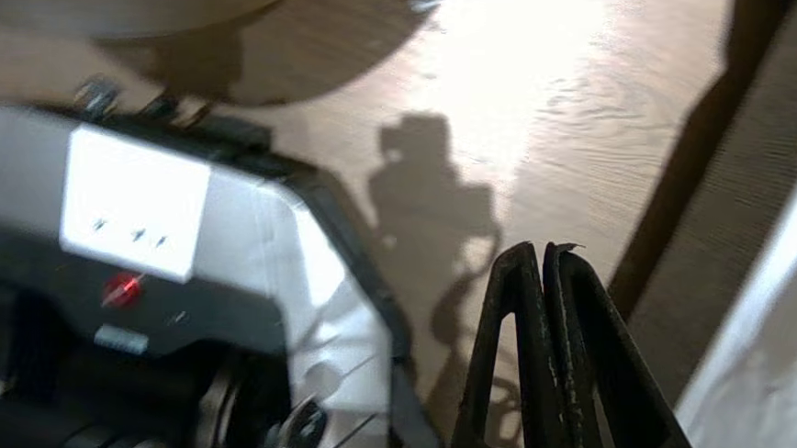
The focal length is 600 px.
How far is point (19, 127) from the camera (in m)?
0.485
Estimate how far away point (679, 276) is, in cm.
61.8
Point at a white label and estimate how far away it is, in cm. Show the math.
Pixel: (133, 201)
Endpoints: (65, 186), (200, 221)
Span in pixels = sqrt((200 - 65)^2 + (221 - 186)^2) = 139 px
Real span: about 11.7 cm
Distance = focal length * real span / span in pixels = 600 * 11.7 / 139 = 50.5 cm
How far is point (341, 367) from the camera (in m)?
0.538
